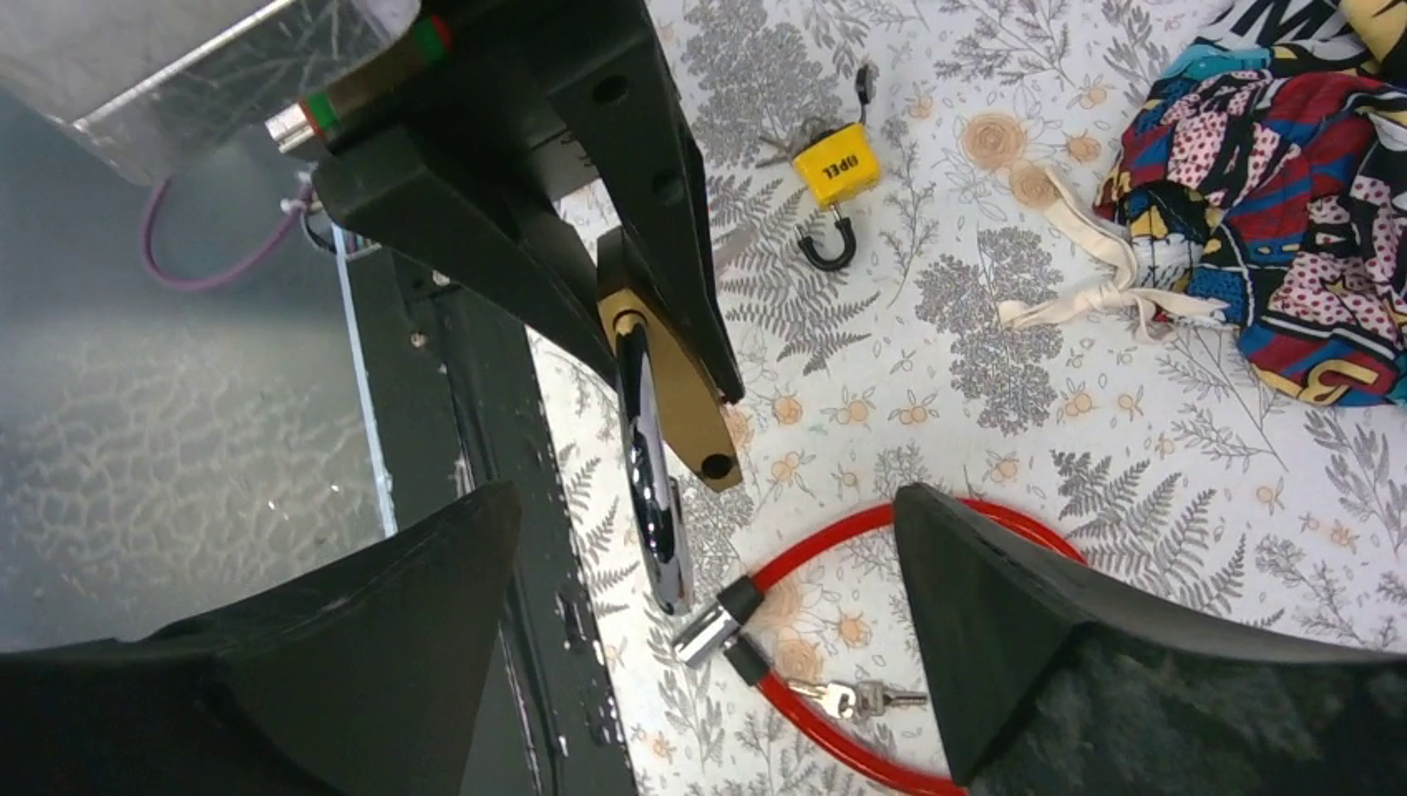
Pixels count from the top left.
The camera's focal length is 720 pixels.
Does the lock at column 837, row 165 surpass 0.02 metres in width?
Yep.
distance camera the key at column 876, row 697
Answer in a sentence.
The key at column 876, row 697 has a depth from the camera of 0.416 metres.
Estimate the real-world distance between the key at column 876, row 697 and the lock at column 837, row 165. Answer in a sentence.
The direct distance between the key at column 876, row 697 and the lock at column 837, row 165 works out to 0.323 metres.
